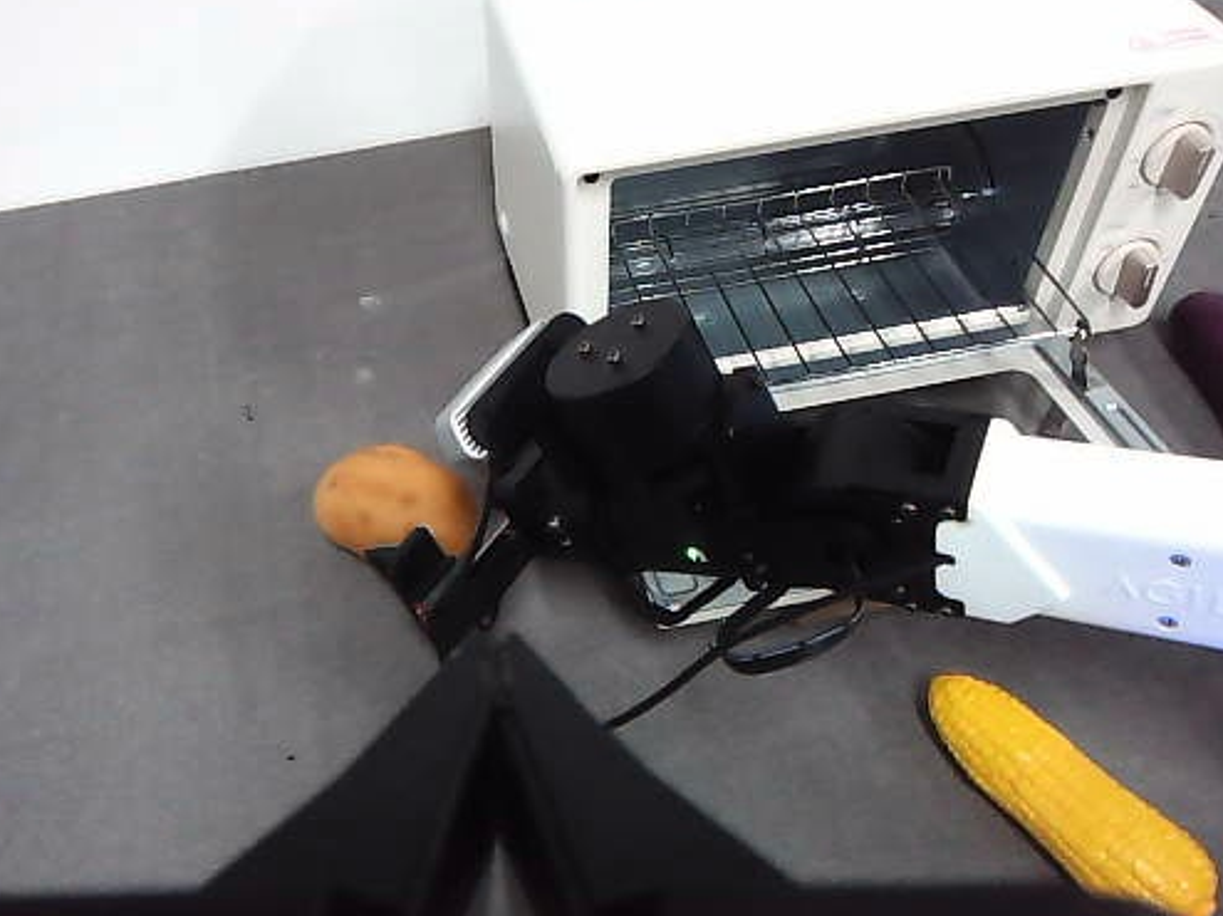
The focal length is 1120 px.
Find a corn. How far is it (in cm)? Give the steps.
Position in the image: (1110, 838)
Opposite edges: (1037, 841), (1097, 765)
Apparent size = √((1097 - 1037)² + (841 - 765)²) = 97 px
Actual size ≈ 4.1 cm
Distance from the camera = focal length × actual size / apparent size = 1120 × 4.1 / 97 = 47.3 cm
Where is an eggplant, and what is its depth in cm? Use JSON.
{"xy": [1214, 332], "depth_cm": 65.8}
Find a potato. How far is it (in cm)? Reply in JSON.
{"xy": [384, 491], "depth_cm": 59.5}
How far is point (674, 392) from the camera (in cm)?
41.5
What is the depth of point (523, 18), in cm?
61.0
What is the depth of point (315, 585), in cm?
61.6
